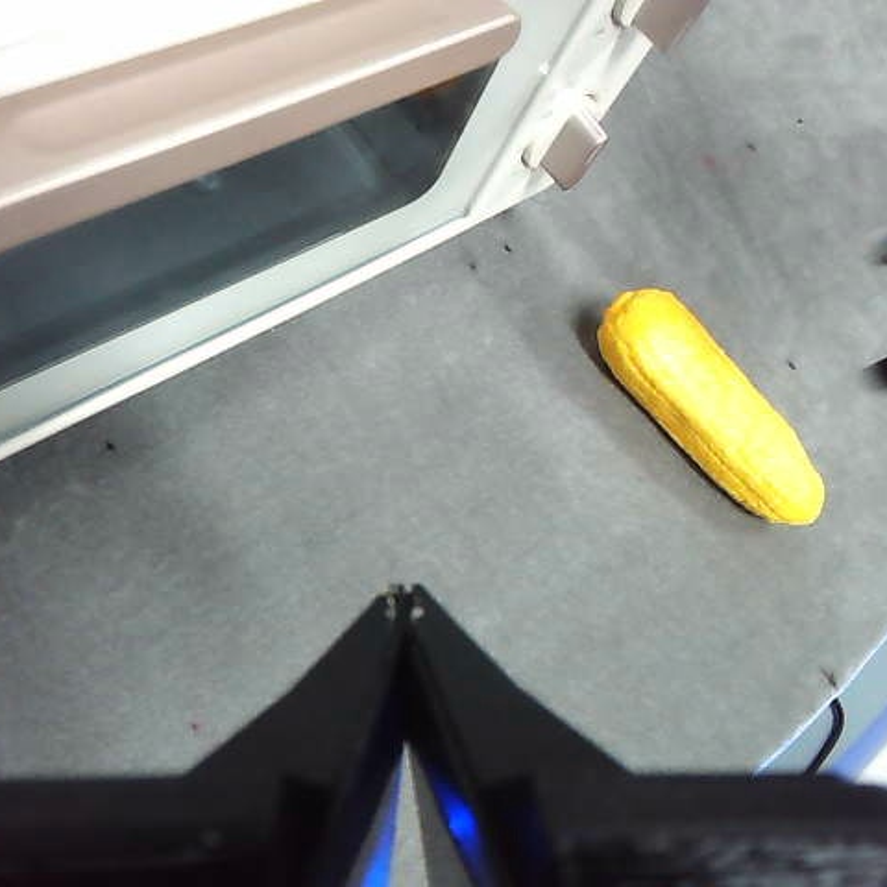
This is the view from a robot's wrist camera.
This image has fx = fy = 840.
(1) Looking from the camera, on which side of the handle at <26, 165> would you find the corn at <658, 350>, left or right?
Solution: right
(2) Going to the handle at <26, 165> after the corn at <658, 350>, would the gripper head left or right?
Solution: left
